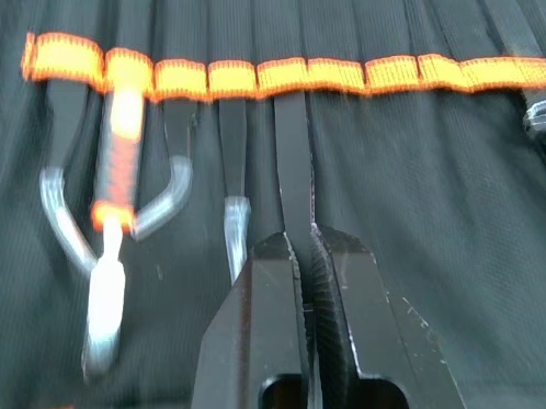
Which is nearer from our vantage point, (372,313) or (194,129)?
(372,313)

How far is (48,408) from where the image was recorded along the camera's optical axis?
0.284ft

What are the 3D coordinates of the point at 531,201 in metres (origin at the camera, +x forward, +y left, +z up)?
(0.118, -0.070, 0.001)

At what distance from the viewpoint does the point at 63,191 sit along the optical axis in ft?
0.339

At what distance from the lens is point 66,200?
10.3 centimetres

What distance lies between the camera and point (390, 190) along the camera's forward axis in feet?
0.378

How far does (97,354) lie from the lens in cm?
9.0

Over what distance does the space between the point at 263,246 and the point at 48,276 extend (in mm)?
51

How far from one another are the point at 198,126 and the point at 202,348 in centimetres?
7.0

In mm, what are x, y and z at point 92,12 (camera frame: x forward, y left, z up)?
(124, 53, 56)

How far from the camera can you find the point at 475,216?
11.4 cm

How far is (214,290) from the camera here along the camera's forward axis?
0.099 m

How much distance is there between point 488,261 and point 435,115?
0.043m

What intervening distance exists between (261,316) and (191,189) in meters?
0.053

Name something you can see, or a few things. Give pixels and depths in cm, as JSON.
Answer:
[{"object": "orange strip", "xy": [286, 75], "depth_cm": 12.4}, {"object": "slim black tweezer", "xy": [293, 158], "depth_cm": 11.3}]

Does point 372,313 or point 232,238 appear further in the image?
point 232,238

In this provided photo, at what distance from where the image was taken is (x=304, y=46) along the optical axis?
0.129 m

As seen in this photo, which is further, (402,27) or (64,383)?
(402,27)
